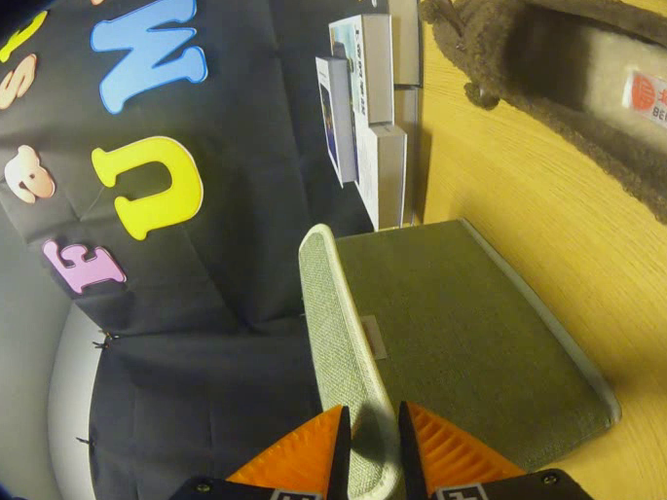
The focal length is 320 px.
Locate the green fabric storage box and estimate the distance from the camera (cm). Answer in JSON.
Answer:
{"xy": [468, 336], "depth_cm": 18.7}

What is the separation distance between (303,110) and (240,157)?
8.03 inches

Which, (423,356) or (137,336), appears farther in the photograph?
(137,336)

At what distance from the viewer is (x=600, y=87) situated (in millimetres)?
99

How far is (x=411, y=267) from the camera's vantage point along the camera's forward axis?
0.25 meters

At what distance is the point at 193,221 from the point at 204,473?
2.767 ft

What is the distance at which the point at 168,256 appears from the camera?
37.31 inches

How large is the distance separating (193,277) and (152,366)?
16.74 inches

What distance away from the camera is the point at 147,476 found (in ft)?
1.97

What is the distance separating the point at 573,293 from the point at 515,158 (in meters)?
0.13

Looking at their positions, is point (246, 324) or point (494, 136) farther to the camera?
point (246, 324)

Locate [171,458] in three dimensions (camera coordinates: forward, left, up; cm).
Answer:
(67.1, 52.4, -69.2)

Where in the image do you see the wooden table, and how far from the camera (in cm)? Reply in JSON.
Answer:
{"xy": [615, 288], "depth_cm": 13.5}

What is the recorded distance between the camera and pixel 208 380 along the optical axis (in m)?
0.93

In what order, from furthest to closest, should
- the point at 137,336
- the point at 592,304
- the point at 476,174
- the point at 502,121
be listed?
the point at 137,336
the point at 476,174
the point at 502,121
the point at 592,304

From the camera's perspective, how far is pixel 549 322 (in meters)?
0.19

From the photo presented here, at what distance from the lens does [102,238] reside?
86.6 cm

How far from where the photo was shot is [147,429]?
753mm

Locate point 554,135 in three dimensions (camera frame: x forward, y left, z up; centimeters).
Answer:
(16.0, -13.9, 9.1)
